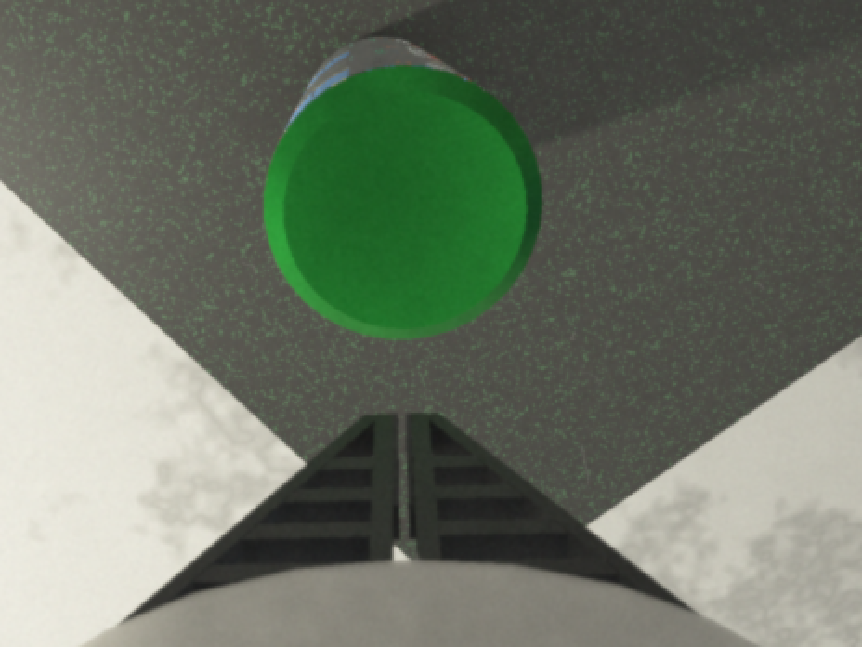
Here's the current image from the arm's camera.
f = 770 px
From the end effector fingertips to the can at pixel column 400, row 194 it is 2.0 inches.
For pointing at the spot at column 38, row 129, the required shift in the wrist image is up.
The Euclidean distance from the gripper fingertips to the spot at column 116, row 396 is 8.9 inches.
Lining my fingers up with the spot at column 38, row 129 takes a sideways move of 4.8 inches to the left.
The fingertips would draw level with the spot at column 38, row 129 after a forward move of 6.9 inches.
